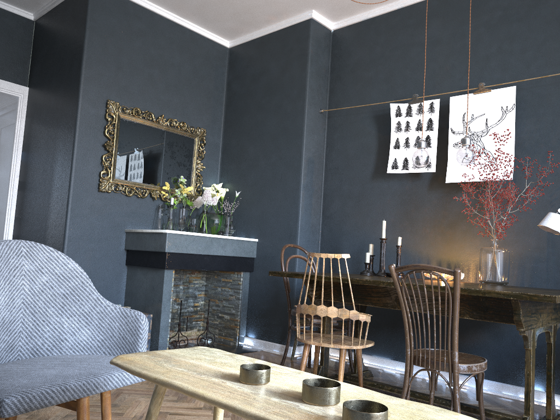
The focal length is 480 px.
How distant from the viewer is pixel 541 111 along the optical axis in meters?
3.23

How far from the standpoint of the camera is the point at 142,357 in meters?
1.16

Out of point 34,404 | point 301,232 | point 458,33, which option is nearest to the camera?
point 34,404

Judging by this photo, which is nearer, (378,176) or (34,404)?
(34,404)

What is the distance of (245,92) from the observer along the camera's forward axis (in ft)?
15.7

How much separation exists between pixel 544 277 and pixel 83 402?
2.82 meters

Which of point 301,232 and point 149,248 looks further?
point 301,232

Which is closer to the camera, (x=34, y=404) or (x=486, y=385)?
(x=34, y=404)

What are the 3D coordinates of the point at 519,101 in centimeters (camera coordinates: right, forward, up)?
(164, 333, 80)

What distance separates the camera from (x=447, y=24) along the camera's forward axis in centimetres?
375

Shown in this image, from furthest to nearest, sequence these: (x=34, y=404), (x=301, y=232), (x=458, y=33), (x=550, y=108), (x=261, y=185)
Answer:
(x=261, y=185)
(x=301, y=232)
(x=458, y=33)
(x=550, y=108)
(x=34, y=404)

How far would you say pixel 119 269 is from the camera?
4099mm

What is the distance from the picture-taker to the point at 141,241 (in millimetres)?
3967

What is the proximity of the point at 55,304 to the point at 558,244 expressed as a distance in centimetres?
290

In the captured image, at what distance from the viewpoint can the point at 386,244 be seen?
3901 millimetres

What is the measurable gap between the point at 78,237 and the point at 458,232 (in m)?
2.91

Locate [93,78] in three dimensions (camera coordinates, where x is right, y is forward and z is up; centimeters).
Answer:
(-152, 395, 113)

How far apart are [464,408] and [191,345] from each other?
231cm

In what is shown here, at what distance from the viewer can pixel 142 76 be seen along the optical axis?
428 centimetres

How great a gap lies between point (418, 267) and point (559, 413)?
160 cm

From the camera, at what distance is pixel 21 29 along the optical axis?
4.61 meters

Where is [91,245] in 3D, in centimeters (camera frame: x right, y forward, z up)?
(-153, 392, -23)

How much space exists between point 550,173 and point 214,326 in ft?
10.1
